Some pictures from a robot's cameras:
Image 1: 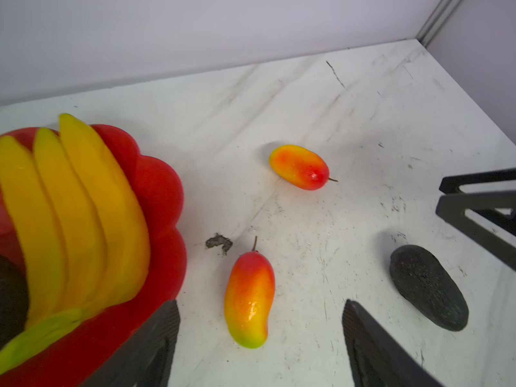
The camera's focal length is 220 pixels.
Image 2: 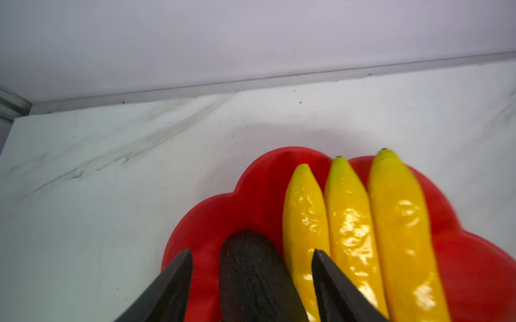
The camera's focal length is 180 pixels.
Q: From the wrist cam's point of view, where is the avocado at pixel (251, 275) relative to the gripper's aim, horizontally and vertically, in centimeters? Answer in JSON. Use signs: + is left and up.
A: {"left_cm": 0.1, "up_cm": -3.0}
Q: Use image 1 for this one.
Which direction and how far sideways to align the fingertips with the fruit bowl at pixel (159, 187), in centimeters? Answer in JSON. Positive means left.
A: {"left_cm": 11.2}
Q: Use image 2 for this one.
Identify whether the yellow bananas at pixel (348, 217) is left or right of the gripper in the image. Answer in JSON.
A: {"result": "right"}
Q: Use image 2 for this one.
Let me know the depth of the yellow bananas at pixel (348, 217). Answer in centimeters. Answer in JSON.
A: {"result_cm": 12.5}
